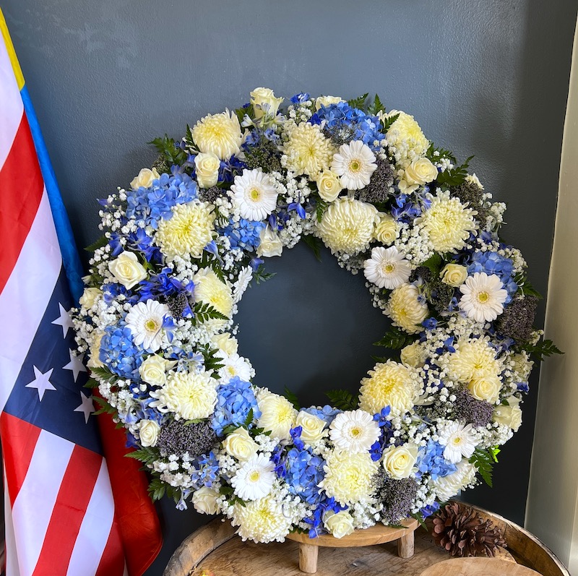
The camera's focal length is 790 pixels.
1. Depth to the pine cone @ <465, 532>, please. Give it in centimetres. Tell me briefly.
The z-distance from the camera to the pine cone @ <465, 532> is 125 cm.
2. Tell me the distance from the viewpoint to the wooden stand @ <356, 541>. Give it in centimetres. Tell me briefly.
The distance between the lens and the wooden stand @ <356, 541> is 120 cm.
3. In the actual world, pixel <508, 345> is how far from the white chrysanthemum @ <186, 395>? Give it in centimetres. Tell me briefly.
Pixel <508, 345> and the white chrysanthemum @ <186, 395> sit about 51 cm from each other.
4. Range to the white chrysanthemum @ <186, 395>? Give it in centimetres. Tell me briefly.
The distance between the lens and the white chrysanthemum @ <186, 395> is 116 cm.
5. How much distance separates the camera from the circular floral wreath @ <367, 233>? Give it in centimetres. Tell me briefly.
The z-distance from the camera to the circular floral wreath @ <367, 233> is 124 cm.
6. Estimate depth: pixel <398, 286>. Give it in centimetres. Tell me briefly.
Pixel <398, 286> sits 129 cm from the camera.
